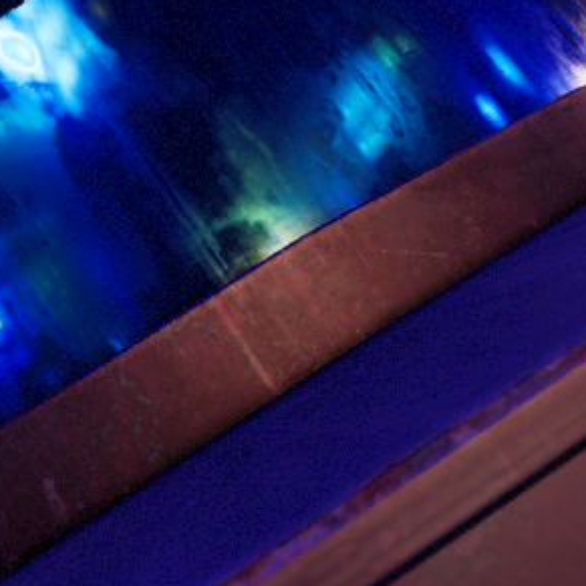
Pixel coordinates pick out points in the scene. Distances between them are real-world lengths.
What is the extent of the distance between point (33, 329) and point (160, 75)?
62cm

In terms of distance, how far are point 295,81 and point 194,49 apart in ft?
0.77

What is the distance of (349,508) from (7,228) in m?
1.09

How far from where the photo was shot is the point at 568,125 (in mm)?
1405

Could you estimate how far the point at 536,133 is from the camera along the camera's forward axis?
1373 millimetres

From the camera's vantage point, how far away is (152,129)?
1394mm

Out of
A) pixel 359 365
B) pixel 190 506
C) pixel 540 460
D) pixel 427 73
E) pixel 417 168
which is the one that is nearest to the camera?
pixel 540 460

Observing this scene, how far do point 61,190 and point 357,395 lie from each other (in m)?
0.87

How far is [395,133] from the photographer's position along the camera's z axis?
154 centimetres

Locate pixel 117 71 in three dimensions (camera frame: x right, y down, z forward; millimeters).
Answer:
(-387, -469, 1431)

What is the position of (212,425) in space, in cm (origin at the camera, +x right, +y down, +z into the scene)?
(-13, 22, 101)

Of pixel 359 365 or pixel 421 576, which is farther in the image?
pixel 359 365

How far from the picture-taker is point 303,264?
1112mm

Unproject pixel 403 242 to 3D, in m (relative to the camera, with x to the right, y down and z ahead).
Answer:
(0.18, -0.08, 1.18)

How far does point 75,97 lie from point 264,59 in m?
0.43

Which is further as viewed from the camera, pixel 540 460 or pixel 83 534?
pixel 83 534

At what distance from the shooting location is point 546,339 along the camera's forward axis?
0.61 meters

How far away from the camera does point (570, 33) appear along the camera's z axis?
6.79 feet

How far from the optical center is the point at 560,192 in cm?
133

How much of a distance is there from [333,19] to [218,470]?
121 centimetres

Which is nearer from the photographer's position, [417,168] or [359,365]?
[359,365]

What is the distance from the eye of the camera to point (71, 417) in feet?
3.25

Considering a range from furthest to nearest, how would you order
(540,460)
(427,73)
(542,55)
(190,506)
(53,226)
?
(542,55), (427,73), (53,226), (190,506), (540,460)
